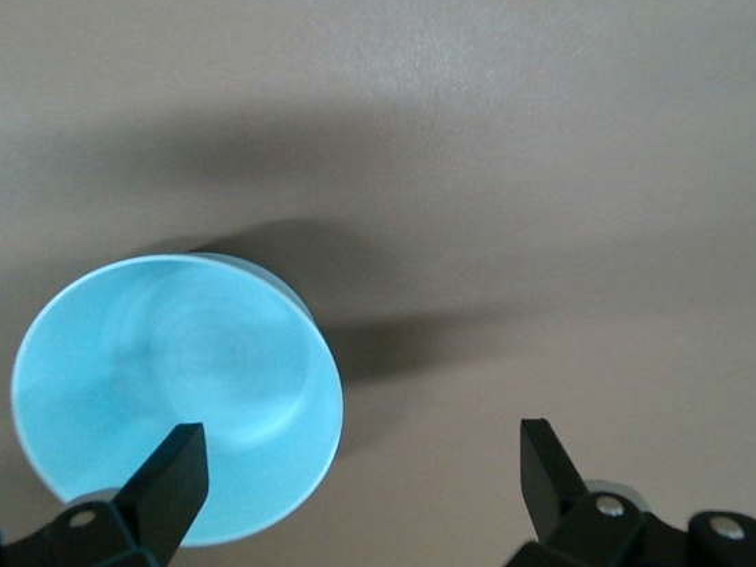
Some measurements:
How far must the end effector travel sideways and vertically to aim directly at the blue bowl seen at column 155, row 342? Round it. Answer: 10 centimetres left / 0 centimetres up
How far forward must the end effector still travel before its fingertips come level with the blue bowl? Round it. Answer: 8 centimetres
